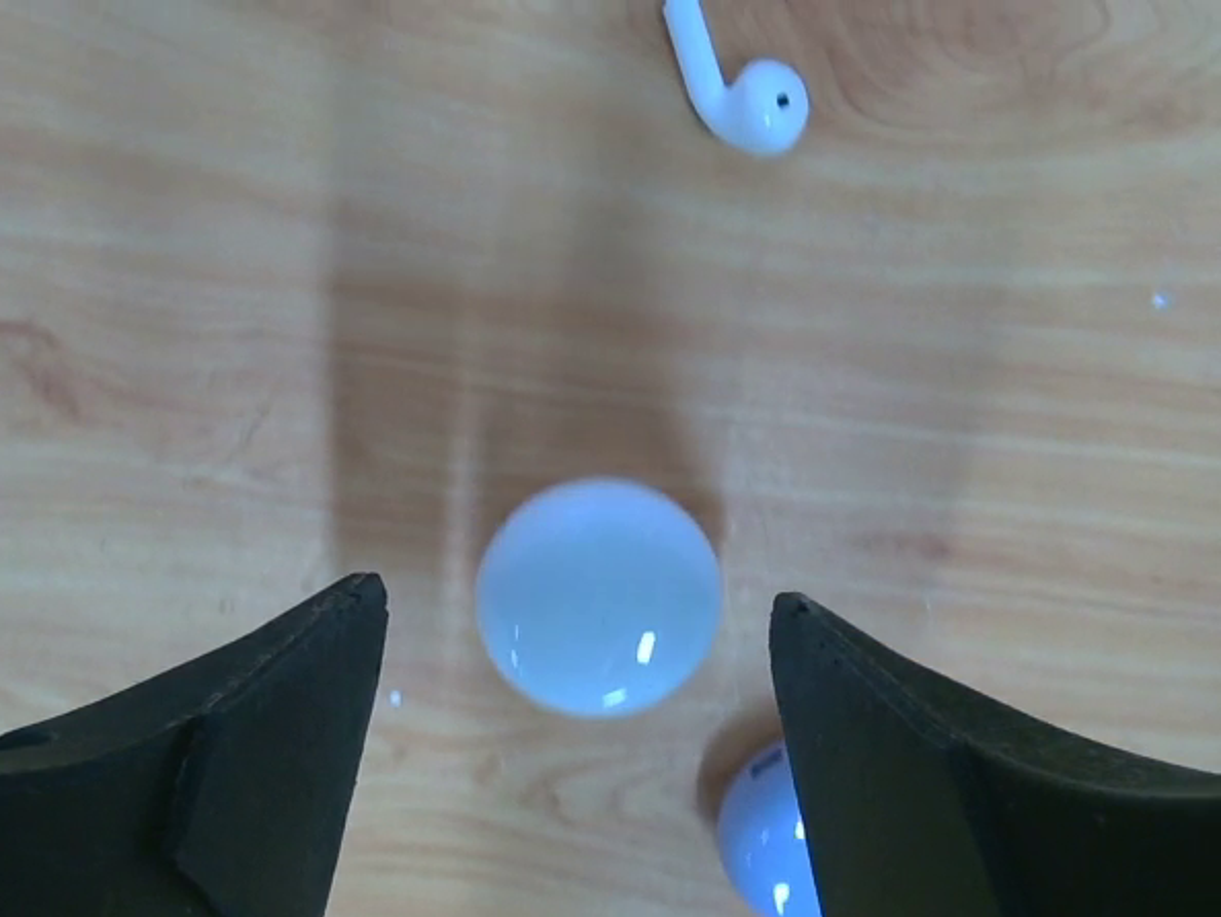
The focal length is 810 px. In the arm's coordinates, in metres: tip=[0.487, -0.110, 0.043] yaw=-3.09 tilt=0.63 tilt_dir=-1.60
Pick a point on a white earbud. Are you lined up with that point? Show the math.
White earbud: pixel (757, 114)
Spot straight below the gripper: (571, 594)
Error right in the picture ≈ 0.033 m
Error up in the picture ≈ 0.087 m
Picture right, in the arm's axes = (cos(yaw), sin(yaw)) = (cos(-3.09), sin(-3.09)) = (-0.999, -0.052)
Picture up, in the arm's axes = (-sin(yaw), cos(yaw)) = (0.052, -0.999)
Move = error right × picture right + error up × picture up = 0.033 × (-0.999, -0.052) + 0.087 × (0.052, -0.999) = (-0.028, -0.089) m
Target = tip + move = (0.487, -0.110) + (-0.028, -0.089) = (0.459, -0.199) m
Distance to move = √((-0.028)² + (-0.089)²) = 0.093 m
Lined up (within 0.02 m)? 0.093 ≥ 0.02, so no
